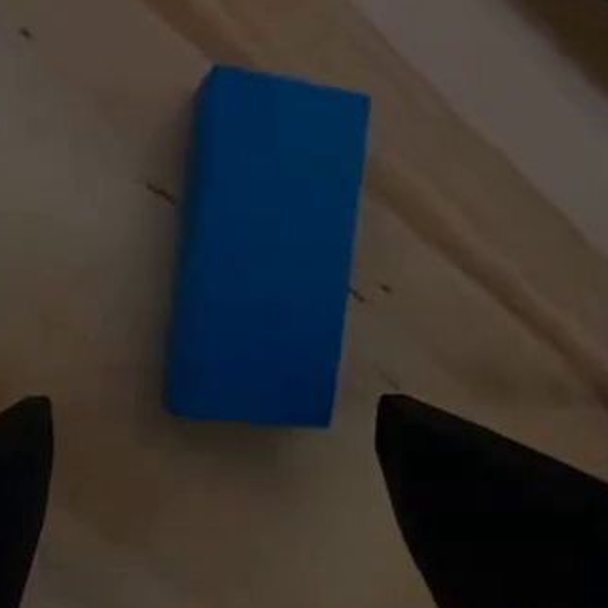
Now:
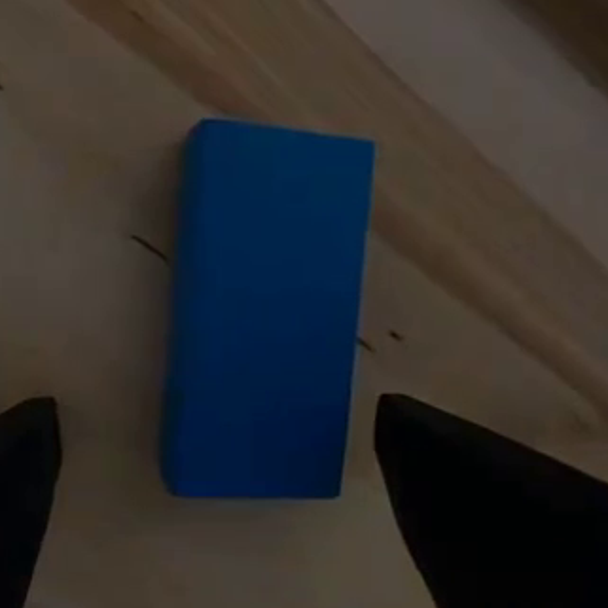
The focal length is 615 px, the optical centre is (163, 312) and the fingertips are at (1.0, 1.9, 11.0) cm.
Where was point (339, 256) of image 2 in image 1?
[335, 197]
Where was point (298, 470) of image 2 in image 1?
[290, 400]
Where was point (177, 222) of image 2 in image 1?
[188, 170]
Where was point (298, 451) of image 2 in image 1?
[290, 384]
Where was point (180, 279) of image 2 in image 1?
[188, 223]
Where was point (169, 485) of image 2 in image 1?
[172, 405]
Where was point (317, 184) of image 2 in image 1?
[315, 130]
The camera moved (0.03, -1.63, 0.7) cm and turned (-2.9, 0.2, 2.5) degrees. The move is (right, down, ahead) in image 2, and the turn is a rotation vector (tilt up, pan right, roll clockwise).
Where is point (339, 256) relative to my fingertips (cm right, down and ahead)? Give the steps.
In image 1: (335, 197)
Lens distortion: small
With the camera's turn undone = (335, 197) rotated by (2.9, -0.2, -2.5) degrees = (329, 157)
Disparity in y = 157 - 256 = -99 px
Pixels from centre = 157 - 312 = -155 px
Depth = (focal length * move down - pixels from centre * move ahead) / disparity = (615 * (-1.63) - (-155) * 0.7) / (-99) = (-1002.45 - (-108.5)) / (-99) = -893.95 / (-99) = 9.0 cm
Right of the camera = (x - centre x) * depth / focal length = (339 - 163) * 9.0 / 615 = 2.6 cm
Down from the camera = (y - centre y) * depth / focal length = (256 - 312) * 9.0 / 615 = -0.8 cm
From the fingertips = (right, down, depth) - fingertips = (2.6, -0.8, 9.0) - (1.0, 1.9, 11.0) = (1.6, -2.7, -2.0) cm
Between the fingers? no
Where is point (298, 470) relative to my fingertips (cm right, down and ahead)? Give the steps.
In image 1: (290, 400)
Lens distortion: small
With the camera's turn undone = (290, 400) rotated by (2.9, -0.2, -2.5) degrees = (290, 363)
Disparity in y = 363 - 470 = -107 px
Pixels from centre = 363 - 312 = 51 px
Depth = (focal length * move down - pixels from centre * move ahead) / disparity = (615 * (-1.63) - 51 * 0.7) / (-107) = (-1002.45 - 35.7) / (-107) = -1038.15 / (-107) = 9.7 cm
Right of the camera = (x - centre x) * depth / focal length = (298 - 163) * 9.7 / 615 = 2.1 cm
Down from the camera = (y - centre y) * depth / focal length = (470 - 312) * 9.7 / 615 = 2.5 cm
From the fingertips = (right, down, depth) - fingertips = (2.1, 2.5, 9.7) - (1.0, 1.9, 11.0) = (1.1, 0.6, -1.3) cm
Between the fingers? yes
